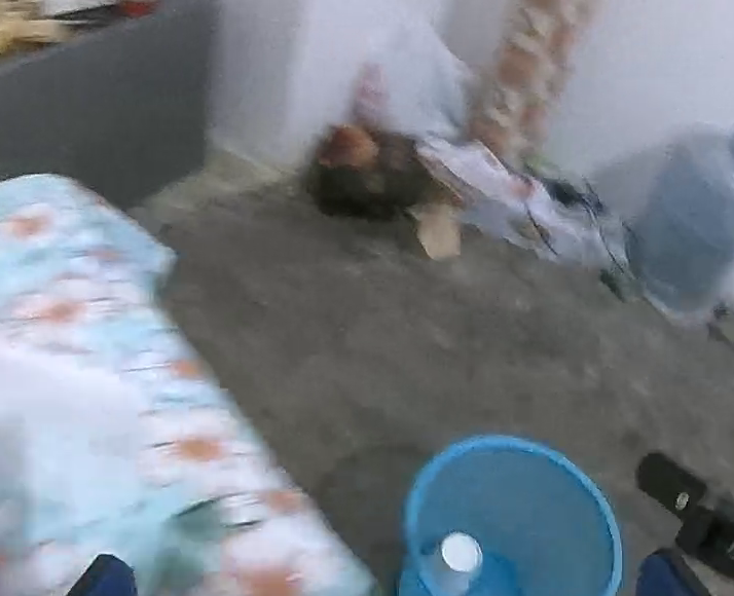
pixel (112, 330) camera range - 37.8 cm
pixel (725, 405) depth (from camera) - 108.7 cm
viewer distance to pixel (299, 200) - 138.3 cm
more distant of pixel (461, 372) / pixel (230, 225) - pixel (230, 225)
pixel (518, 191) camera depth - 140.9 cm
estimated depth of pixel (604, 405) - 104.7 cm
